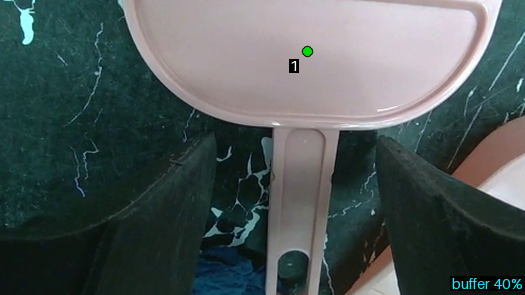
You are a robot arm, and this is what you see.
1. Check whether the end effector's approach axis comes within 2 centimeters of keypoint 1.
No
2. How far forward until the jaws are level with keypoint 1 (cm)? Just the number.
1.6
